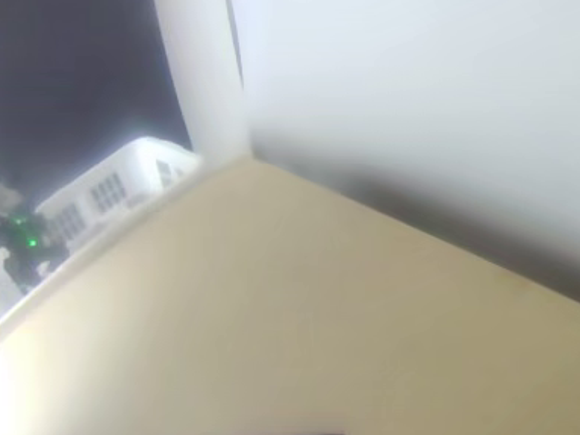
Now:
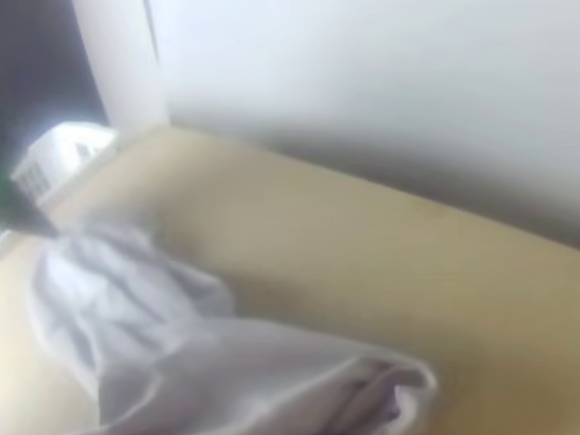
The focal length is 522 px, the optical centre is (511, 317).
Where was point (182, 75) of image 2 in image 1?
[265, 102]
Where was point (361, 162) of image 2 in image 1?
[440, 214]
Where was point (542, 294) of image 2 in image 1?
out of view
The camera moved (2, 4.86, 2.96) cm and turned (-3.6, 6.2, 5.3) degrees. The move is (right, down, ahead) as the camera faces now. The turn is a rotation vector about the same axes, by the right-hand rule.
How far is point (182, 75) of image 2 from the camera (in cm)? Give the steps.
Match in image 1: (265, 102)
Lens distortion: too large to triangulate
Estimated depth ≈ 95.3 cm
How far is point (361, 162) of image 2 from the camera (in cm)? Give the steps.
Match in image 1: (440, 214)
Lens distortion: too large to triangulate
Estimated depth ≈ 89.3 cm
